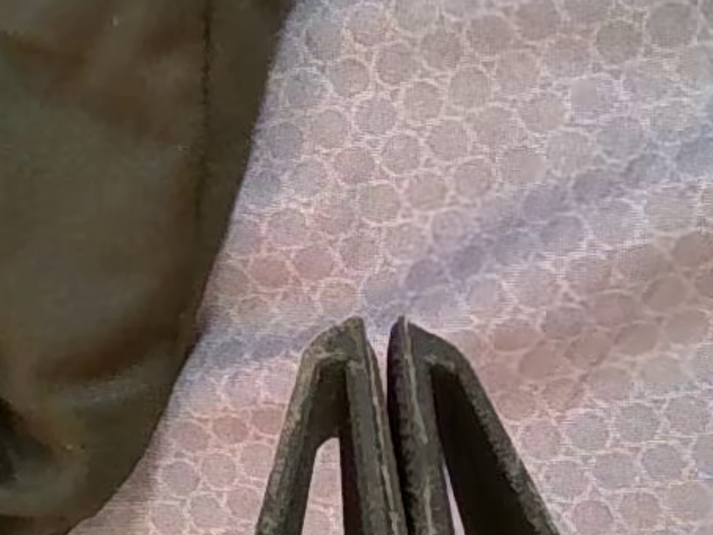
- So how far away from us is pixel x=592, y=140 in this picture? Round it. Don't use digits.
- seventeen centimetres
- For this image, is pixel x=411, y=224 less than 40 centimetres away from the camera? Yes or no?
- yes
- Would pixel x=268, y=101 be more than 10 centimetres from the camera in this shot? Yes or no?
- yes
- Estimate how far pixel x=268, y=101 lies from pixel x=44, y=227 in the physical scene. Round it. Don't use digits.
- five centimetres
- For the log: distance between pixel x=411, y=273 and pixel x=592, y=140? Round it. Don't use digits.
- four centimetres
